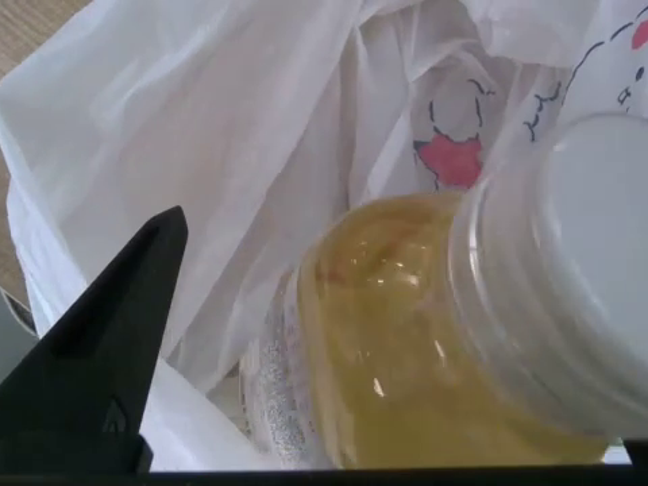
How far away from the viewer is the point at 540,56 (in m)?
0.265

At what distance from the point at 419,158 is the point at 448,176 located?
21 millimetres

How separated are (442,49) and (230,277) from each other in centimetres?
21.4

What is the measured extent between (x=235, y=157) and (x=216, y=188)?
0.019 m

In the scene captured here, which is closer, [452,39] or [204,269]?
[204,269]

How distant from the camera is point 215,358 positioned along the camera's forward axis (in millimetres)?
197

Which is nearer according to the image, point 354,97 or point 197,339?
point 197,339

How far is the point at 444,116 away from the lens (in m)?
0.286

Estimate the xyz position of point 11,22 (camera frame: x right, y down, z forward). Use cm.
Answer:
(-17.3, -12.2, 24.1)

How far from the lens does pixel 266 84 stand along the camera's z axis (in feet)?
0.735

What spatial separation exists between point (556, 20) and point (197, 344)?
10.27 inches

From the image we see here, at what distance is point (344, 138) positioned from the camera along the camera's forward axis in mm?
239

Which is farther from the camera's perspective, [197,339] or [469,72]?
[469,72]

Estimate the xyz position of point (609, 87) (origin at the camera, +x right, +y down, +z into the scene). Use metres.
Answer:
(0.120, -0.066, 0.184)

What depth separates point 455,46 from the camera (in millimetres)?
301

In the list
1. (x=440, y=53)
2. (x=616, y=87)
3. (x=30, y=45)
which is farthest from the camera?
(x=440, y=53)

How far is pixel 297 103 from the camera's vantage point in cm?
23.3

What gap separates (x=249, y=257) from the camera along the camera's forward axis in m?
0.209

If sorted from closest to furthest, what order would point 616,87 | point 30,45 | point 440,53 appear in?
point 616,87, point 30,45, point 440,53

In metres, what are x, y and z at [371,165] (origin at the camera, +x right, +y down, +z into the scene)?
(0.026, -0.041, 0.234)

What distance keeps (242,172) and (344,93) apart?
0.267 ft

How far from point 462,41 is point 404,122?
97 mm

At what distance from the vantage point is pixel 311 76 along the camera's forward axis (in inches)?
9.50
